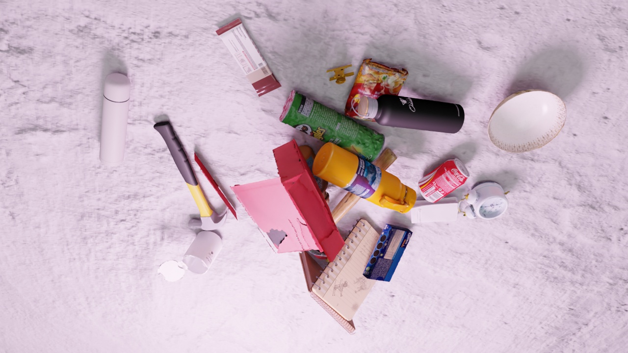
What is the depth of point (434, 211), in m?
1.093
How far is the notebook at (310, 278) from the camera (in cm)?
122.8
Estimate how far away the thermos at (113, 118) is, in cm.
98.0
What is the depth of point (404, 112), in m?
0.858
